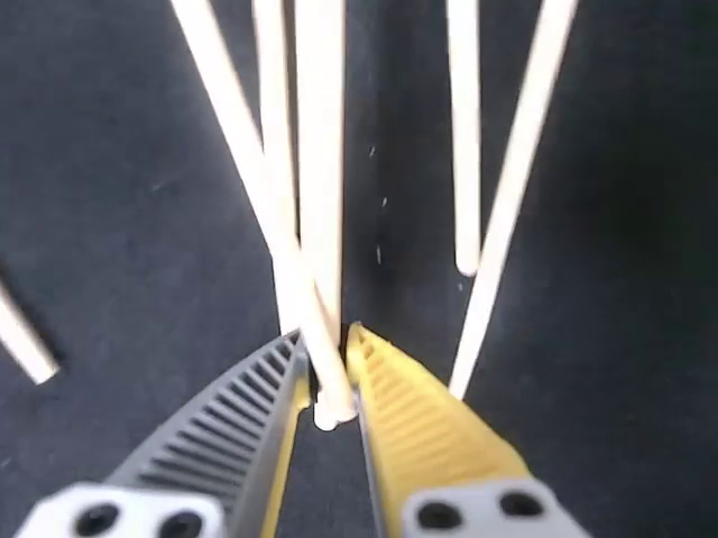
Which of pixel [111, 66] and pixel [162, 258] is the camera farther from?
pixel [162, 258]
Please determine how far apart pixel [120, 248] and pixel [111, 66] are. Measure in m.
0.043
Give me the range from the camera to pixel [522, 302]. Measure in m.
0.133
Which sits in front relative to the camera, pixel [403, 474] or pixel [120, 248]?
pixel [403, 474]
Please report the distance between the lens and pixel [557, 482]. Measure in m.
0.166
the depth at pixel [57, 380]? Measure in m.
0.146
